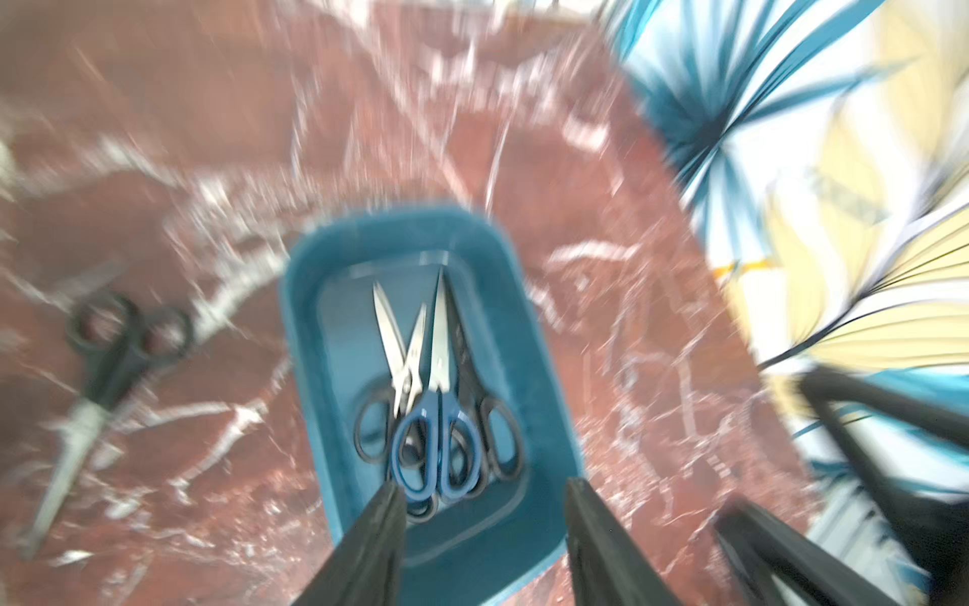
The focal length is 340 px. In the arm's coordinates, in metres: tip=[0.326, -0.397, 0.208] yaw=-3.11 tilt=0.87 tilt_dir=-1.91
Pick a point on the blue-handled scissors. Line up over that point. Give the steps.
Blue-handled scissors: pixel (442, 425)
Spot straight below the gripper: (393, 451)
Offset right in the image ~ 0.034 m
Offset up in the image ~ 0.016 m
Image right, in the arm's axes = (cos(yaw), sin(yaw)) = (cos(-3.11), sin(-3.11)) = (-1.000, -0.032)
Image up, in the arm's axes = (-sin(yaw), cos(yaw)) = (0.032, -1.000)
Move = offset right * image right + offset up * image up = 0.034 * (-1.000, -0.032) + 0.016 * (0.032, -1.000) = (-0.033, -0.017) m
Target = tip + move = (0.326, -0.397) + (-0.033, -0.017) = (0.293, -0.414) m
Distance to move = sqrt((-0.033)**2 + (-0.017)**2) = 0.037 m
Lined up before moving (within 0.02 m)? 0.037 >= 0.02, so no
